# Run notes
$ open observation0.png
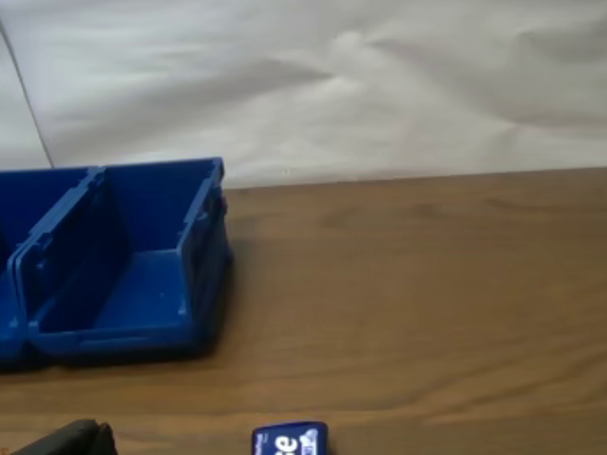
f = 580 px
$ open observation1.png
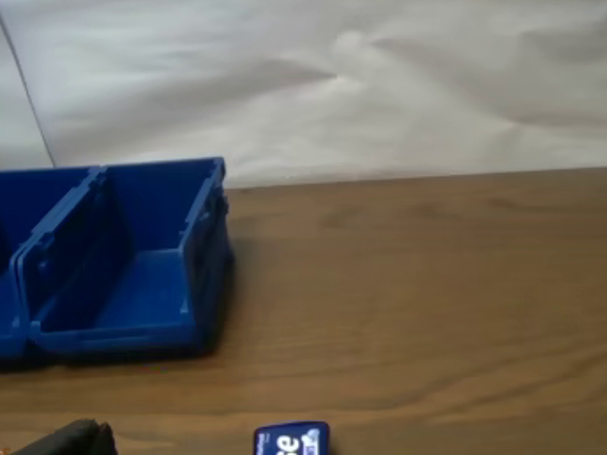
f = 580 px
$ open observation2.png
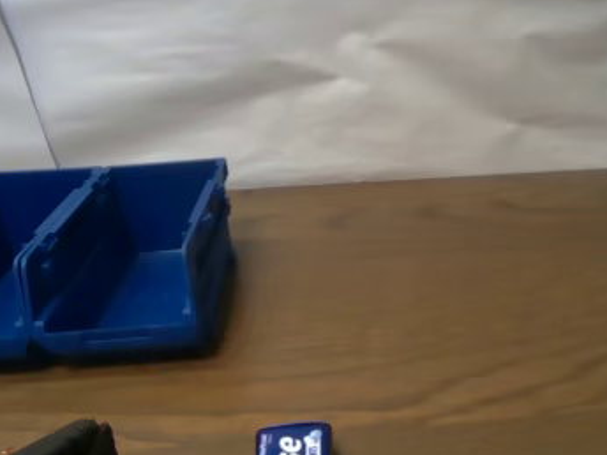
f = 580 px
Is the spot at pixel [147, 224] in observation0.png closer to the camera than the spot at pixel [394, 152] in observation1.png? Yes.
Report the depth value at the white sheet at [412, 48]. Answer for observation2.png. ~55.1 cm.
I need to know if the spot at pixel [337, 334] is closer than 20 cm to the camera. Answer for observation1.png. No.
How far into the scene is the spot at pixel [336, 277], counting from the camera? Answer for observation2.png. ~45.9 cm.
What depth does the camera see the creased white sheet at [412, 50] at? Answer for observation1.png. ~55.2 cm.
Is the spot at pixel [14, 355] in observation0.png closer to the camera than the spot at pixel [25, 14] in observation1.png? Yes.
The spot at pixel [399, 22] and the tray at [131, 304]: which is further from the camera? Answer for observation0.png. The spot at pixel [399, 22].
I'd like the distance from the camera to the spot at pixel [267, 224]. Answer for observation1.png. ~55.1 cm.
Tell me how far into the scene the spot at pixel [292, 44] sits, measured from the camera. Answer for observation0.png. ~55.6 cm.
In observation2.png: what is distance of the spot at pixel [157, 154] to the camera ~61.4 cm.
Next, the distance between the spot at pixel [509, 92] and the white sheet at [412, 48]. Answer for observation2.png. ~10.9 cm.
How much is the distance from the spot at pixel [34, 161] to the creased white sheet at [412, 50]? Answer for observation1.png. ~39.0 cm.
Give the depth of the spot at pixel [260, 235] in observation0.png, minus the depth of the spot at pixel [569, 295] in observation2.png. 13.1 cm.
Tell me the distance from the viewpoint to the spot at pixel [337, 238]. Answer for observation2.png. ~51.5 cm.
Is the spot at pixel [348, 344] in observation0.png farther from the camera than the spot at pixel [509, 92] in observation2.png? No.
